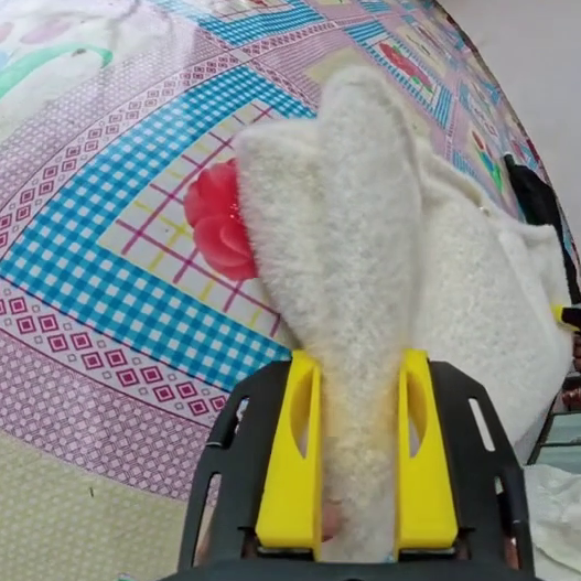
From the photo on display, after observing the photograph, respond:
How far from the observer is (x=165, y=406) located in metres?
0.126

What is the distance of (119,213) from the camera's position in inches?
5.64

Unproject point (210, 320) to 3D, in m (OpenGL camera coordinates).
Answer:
(-0.039, -0.013, -0.150)

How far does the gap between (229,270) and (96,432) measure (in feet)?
0.323

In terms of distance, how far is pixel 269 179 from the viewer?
0.167m

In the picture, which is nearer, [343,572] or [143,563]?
[343,572]

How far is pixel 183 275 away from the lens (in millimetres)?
151

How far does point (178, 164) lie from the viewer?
0.549 ft

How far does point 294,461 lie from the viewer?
2.87 inches

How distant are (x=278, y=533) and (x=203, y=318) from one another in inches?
4.26

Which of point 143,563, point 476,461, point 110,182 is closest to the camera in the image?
point 476,461

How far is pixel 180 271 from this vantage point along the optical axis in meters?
0.150

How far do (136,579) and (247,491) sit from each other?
0.098 metres

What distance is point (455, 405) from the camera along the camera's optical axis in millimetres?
81

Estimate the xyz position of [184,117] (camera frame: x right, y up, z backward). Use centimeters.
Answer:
(-6.9, 10.8, -18.0)

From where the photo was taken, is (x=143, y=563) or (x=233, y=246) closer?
(x=143, y=563)

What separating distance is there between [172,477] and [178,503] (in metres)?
0.012

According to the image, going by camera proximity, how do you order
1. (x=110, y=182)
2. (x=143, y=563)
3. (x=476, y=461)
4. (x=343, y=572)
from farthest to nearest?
(x=110, y=182) > (x=143, y=563) > (x=476, y=461) > (x=343, y=572)

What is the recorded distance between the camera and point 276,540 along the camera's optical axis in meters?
0.054

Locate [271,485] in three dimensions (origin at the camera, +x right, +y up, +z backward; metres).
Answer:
(-0.007, -0.047, -0.067)

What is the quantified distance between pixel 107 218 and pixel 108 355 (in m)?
0.064

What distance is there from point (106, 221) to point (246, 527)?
0.466 ft

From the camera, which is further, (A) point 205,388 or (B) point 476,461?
(A) point 205,388
